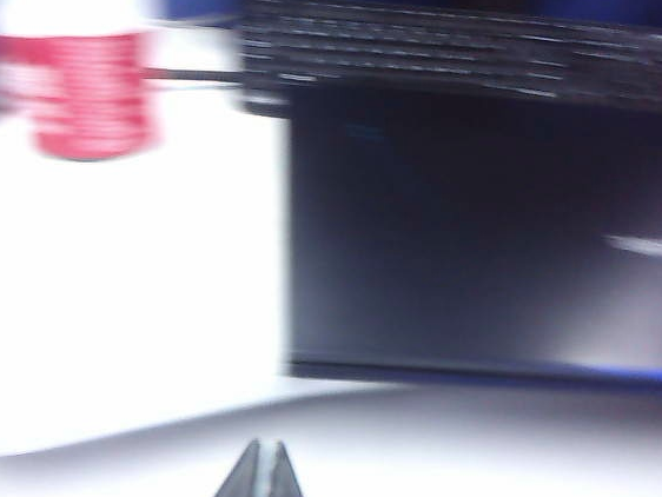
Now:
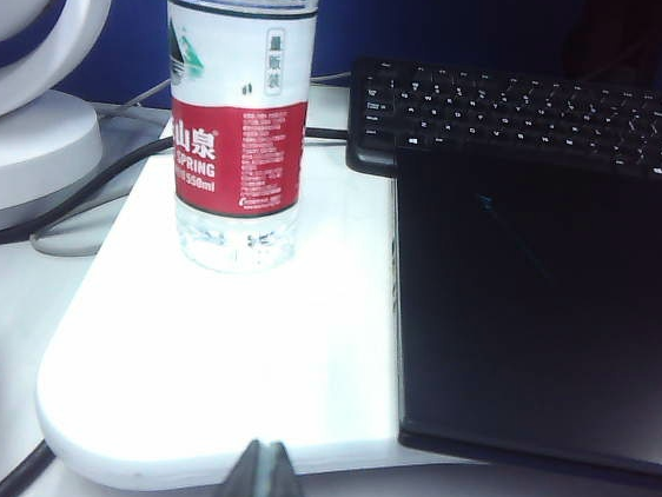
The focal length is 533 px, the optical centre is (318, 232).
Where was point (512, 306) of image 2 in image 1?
[403, 231]
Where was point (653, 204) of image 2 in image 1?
[543, 123]
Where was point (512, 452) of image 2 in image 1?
[400, 374]
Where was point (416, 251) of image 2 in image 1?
[305, 185]
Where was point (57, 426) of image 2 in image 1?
out of view
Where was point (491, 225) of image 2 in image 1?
[384, 154]
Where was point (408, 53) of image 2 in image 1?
out of view
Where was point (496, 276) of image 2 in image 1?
[387, 203]
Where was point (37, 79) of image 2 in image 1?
out of view
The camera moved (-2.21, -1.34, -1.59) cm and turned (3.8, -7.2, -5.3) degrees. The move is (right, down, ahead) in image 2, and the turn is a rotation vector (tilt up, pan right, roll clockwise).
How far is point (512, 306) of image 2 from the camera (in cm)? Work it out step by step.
In image 1: (403, 231)
Lens distortion: small
Corrected for the turn = (403, 231) rotated by (-3.8, 7.2, 5.3) degrees = (472, 278)
Parallax in x = 472 − 512 = -40 px
Pixels from centre = 472 − 318 = 154 px
Depth = (focal length × move right − pixels from centre × move ahead) / parallax = (533 × (-2.21) − 154 × (-1.59)) / (-40) = (-1177.93 − (-244.86)) / (-40) = -933.07 / (-40) = 23.3 cm
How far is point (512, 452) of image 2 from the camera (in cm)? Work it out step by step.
In image 1: (400, 374)
Lens distortion: small
Corrected for the turn = (400, 374) rotated by (-3.8, 7.2, 5.3) degrees = (457, 428)
Parallax in x = 457 − 512 = -55 px
Pixels from centre = 457 − 318 = 139 px
Depth = (focal length × move right − pixels from centre × move ahead) / parallax = (533 × (-2.21) − 139 × (-1.59)) / (-55) = (-1177.93 − (-221.01)) / (-55) = -956.92 / (-55) = 17.4 cm
